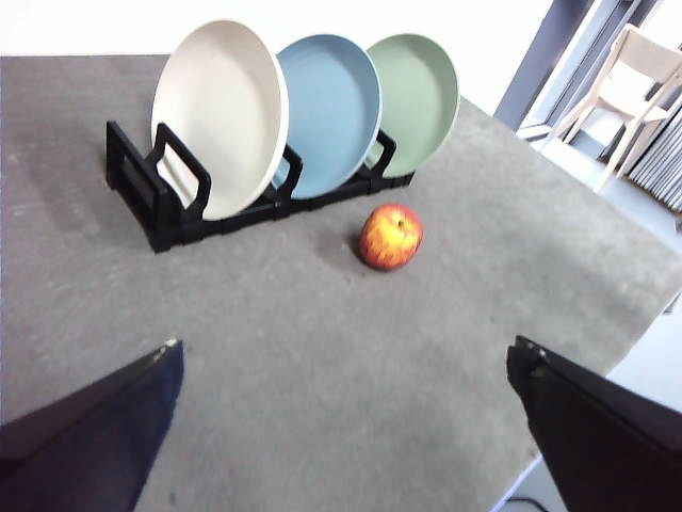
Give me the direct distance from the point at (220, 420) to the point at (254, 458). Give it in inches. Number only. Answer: 1.6
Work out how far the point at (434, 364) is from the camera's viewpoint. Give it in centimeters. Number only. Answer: 50.6
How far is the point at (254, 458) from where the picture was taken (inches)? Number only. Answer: 14.8
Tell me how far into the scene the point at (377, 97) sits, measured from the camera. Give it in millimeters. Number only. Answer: 547
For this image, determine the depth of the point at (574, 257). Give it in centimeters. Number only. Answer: 75.9
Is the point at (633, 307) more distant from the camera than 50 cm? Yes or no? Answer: yes
